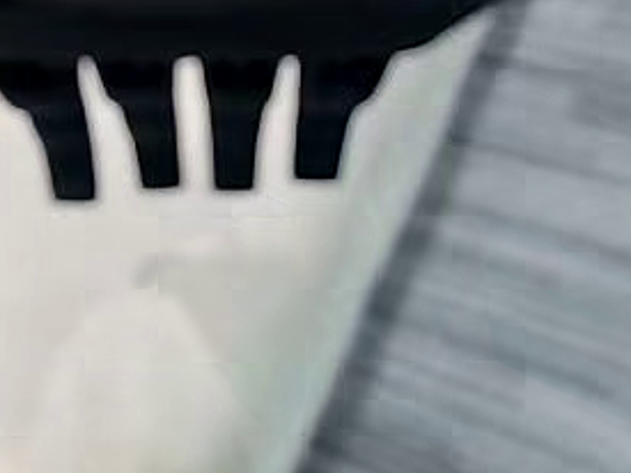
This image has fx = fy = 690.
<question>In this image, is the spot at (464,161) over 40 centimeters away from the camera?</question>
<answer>yes</answer>
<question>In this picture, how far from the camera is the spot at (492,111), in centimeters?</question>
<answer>about 70.9 centimeters</answer>
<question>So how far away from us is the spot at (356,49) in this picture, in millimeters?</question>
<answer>about 83 millimeters</answer>
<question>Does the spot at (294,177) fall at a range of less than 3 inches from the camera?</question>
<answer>no</answer>
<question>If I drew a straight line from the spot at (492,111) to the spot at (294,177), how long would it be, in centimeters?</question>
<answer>about 61.0 centimeters</answer>
